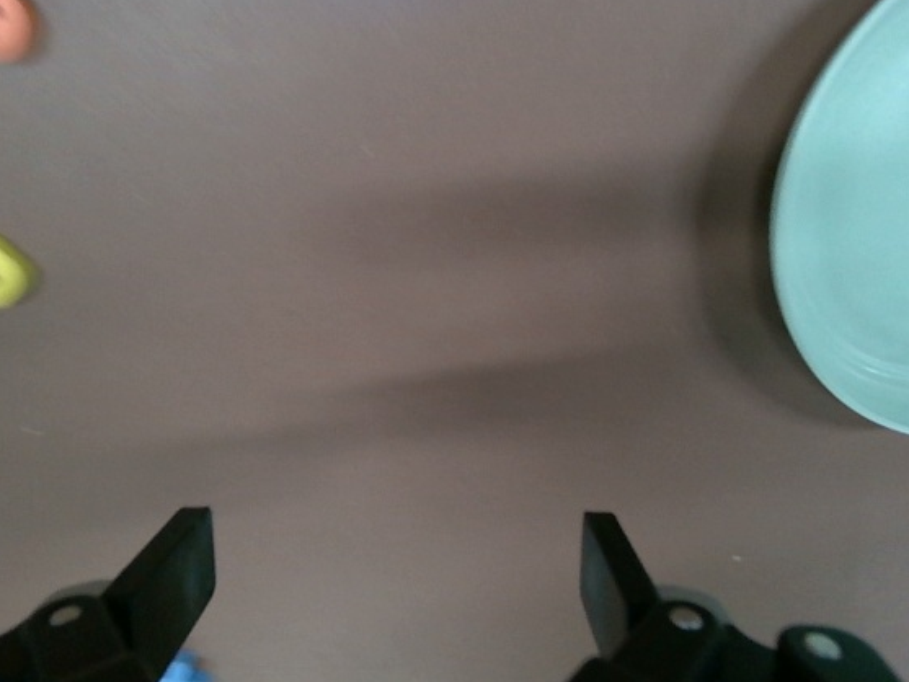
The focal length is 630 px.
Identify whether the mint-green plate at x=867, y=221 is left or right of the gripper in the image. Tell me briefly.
I'm going with right.
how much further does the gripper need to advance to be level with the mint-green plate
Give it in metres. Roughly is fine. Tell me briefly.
About 0.09 metres, forward only.
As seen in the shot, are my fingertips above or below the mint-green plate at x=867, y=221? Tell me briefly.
The fingertips appear below the mint-green plate at x=867, y=221 in the shot.
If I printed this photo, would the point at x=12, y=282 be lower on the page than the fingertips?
No.
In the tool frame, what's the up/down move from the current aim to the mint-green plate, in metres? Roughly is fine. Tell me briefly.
Jog 0.08 metres up.
